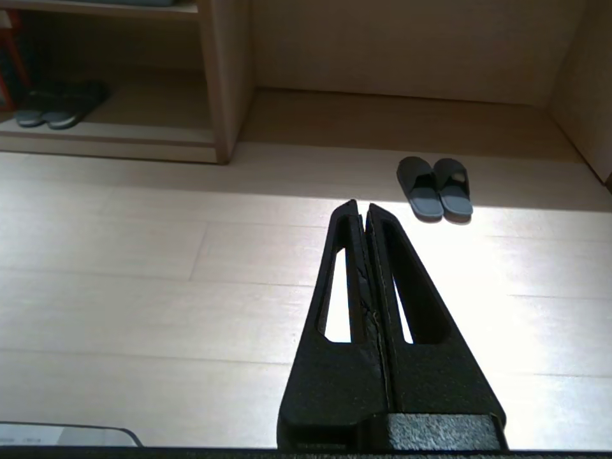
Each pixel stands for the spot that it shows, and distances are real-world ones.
measured distance pixel (258, 69) to pixel (100, 217) ... 84 centimeters.
pixel (258, 69) observed depth ... 160 centimeters.
nearer the camera, pixel (435, 72) or pixel (100, 217) ... Pixel (100, 217).
shallower of pixel (229, 204) and pixel (104, 72) ... Pixel (229, 204).
pixel (435, 72) to pixel (229, 204) dist ... 97 centimeters.
